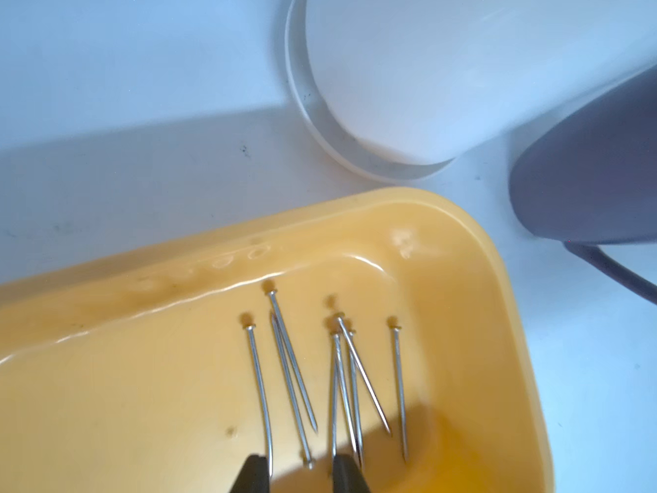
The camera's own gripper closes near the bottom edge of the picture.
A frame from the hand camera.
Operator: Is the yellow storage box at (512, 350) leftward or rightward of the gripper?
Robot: Right
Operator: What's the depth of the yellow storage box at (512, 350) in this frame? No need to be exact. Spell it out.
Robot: One hundred thirty-two millimetres
